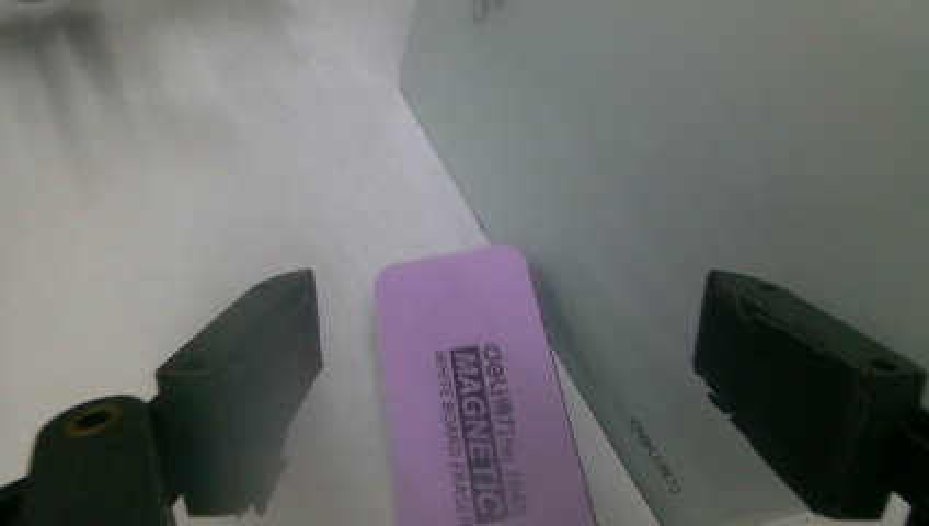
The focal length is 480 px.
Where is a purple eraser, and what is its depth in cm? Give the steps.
Pixel: (483, 439)
Endpoints: (387, 401), (557, 385)
Apparent size = √((557 − 387)² + (401 − 385)²) = 171 px
Physical size ≈ 4.9 cm
Depth = focal length × physical size ÷ apparent size = 480 × 4.9 ÷ 171 = 13.8 cm
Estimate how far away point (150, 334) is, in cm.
17.8
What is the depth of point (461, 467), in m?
0.13
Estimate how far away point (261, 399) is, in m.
0.07
